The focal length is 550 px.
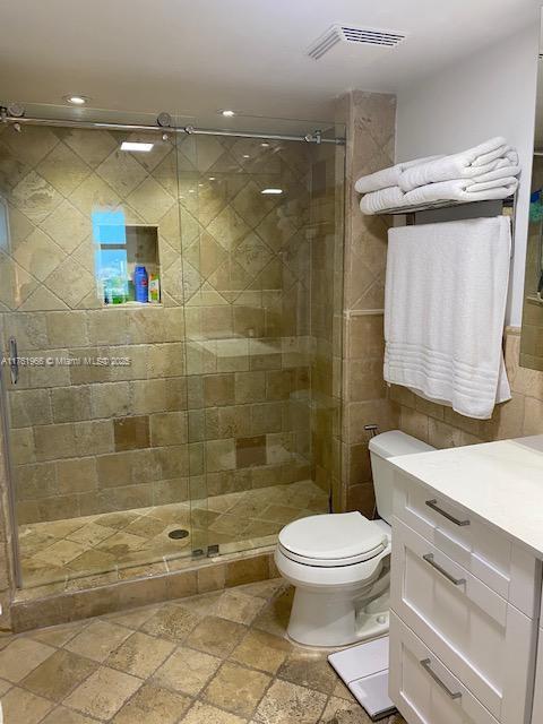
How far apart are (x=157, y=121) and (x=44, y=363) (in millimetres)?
1410

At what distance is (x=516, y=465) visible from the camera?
164cm

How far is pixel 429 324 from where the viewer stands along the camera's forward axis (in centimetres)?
222

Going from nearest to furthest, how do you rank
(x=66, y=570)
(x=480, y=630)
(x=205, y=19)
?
(x=480, y=630) < (x=205, y=19) < (x=66, y=570)

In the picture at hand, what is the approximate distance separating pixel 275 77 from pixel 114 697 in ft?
8.07

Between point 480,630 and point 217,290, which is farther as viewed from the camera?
point 217,290

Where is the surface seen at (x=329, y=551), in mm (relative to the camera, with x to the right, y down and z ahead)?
(222, 721, 2100)

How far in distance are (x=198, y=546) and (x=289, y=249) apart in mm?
1605

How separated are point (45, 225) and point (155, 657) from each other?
2.15 m

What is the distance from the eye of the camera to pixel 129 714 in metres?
1.87

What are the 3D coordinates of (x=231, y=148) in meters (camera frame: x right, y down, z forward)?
(-0.20, -1.04, 2.69)

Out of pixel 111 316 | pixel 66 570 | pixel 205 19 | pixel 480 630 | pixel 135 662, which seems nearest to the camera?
pixel 480 630

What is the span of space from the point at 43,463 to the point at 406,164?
7.95 feet

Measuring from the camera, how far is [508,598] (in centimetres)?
125

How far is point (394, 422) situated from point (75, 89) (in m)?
2.16

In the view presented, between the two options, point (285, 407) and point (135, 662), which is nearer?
point (135, 662)

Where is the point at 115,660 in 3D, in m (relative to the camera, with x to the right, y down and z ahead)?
(-0.60, 1.15, 2.14)

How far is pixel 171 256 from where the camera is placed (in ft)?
10.4

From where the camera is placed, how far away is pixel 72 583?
2.47m

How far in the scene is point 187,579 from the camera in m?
2.53

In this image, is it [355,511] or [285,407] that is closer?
[355,511]

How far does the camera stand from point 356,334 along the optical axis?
8.78 feet

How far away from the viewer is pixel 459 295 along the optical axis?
80.0 inches
